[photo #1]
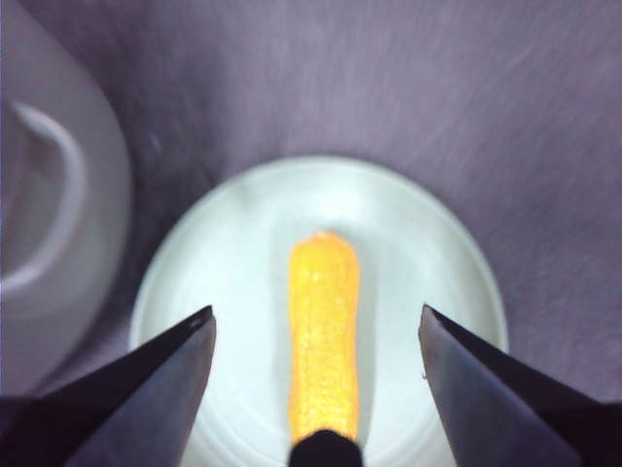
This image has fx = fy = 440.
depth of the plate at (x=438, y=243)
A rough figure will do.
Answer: Looks like 0.25m.
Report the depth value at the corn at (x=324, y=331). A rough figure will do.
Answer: Close to 0.22m.
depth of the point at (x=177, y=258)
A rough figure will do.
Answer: Somewhere near 0.25m.
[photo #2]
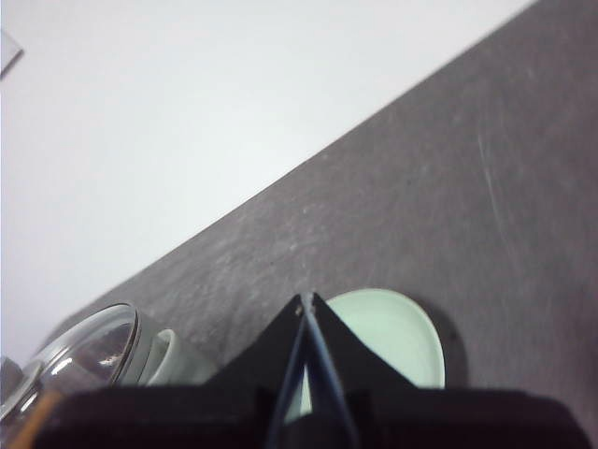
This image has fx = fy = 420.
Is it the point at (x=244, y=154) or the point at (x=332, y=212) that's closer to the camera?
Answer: The closer one is the point at (x=332, y=212).
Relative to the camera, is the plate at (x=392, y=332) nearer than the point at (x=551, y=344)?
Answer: No.
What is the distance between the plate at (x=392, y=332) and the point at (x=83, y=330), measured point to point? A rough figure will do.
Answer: Approximately 0.34m.
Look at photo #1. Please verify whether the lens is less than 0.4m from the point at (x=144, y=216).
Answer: Yes.
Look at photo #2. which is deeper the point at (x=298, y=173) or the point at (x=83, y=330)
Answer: The point at (x=298, y=173) sits farther back.
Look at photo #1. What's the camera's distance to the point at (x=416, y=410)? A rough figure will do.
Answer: Its depth is about 0.24m.
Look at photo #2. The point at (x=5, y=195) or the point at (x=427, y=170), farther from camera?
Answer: The point at (x=5, y=195).
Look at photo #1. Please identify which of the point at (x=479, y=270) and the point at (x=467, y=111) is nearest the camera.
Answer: The point at (x=479, y=270) is in front.
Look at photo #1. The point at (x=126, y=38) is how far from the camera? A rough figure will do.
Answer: Estimated at 0.32m.
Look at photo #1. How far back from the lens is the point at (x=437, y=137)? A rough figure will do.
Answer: Approximately 0.29m.
